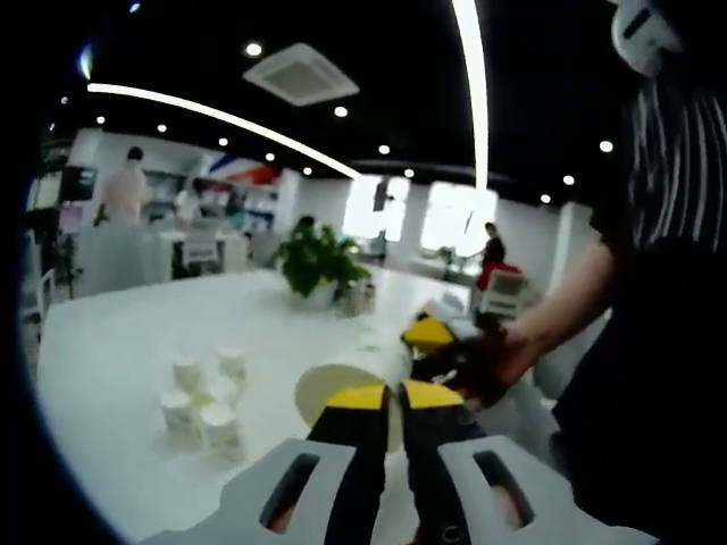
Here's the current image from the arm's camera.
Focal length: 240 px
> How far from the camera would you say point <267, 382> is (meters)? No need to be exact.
approximately 0.42 m
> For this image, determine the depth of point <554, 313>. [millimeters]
approximately 276 mm
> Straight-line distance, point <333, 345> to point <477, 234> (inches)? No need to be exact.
approximately 205 in
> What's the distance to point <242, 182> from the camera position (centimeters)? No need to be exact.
approximately 462 cm
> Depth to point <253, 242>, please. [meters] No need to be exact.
approximately 3.03 m
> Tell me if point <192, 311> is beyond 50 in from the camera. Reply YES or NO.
NO
